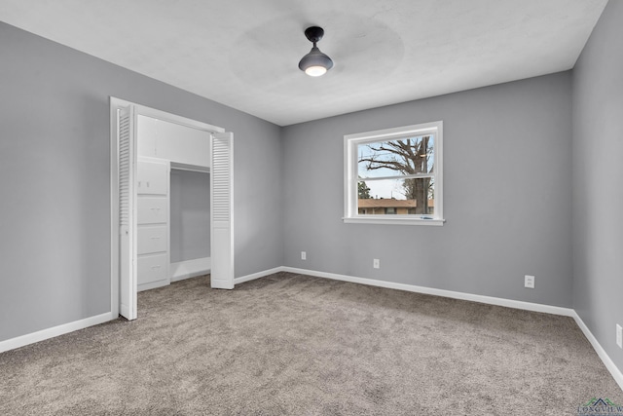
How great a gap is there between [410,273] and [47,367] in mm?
3652

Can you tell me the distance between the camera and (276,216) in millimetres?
5102

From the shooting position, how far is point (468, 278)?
11.8ft

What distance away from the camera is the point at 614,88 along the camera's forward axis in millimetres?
1979

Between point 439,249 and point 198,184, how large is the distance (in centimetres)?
409

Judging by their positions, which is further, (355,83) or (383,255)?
(383,255)

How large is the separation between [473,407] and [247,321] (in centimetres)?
196

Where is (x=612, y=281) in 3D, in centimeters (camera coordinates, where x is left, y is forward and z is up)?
(-199, 202, -48)

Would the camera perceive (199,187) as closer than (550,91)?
No

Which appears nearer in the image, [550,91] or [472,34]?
[472,34]

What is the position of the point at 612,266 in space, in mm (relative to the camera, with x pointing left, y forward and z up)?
(-1986, 2014, -385)

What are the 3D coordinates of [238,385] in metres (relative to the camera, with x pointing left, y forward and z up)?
(0.46, 1.90, -1.10)

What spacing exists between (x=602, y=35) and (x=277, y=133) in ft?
13.0

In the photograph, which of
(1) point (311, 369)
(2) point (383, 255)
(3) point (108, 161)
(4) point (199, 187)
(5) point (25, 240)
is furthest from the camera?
(4) point (199, 187)

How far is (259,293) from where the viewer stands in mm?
3871

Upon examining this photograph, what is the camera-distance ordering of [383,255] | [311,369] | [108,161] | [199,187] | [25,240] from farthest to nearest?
[199,187]
[383,255]
[108,161]
[25,240]
[311,369]

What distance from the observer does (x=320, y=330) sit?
273cm

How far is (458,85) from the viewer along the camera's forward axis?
348 centimetres

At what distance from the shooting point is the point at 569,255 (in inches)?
121

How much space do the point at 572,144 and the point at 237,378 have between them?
3.69 metres

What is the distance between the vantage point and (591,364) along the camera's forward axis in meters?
2.12

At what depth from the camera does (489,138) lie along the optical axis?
3.47 metres

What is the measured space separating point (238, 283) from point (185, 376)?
93.1 inches
